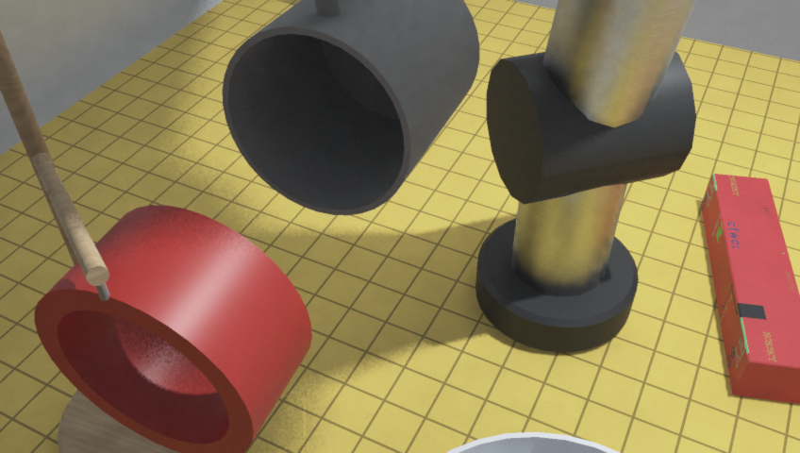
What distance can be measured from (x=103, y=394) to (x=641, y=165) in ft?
1.03

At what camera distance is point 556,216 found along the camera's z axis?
1.599ft

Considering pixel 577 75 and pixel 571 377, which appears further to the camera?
pixel 571 377

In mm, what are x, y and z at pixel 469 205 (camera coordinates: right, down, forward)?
(59, -18, 658)

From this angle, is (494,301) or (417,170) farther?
(417,170)

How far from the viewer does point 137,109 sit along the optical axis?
0.77m

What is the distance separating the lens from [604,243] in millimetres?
508

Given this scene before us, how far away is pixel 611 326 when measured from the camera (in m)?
0.53

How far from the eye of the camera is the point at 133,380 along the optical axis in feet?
1.08

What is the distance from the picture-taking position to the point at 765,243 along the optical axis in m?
0.57

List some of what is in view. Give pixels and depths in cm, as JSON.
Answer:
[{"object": "box", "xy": [753, 288], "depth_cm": 53.5}]

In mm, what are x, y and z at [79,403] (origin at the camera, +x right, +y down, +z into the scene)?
(-207, 115, 497)

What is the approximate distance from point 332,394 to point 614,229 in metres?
0.22

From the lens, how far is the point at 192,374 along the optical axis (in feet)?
1.12

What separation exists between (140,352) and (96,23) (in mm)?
615

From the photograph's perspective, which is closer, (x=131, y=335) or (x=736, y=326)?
(x=131, y=335)

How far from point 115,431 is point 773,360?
418 mm

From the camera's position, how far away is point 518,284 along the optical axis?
0.54 meters
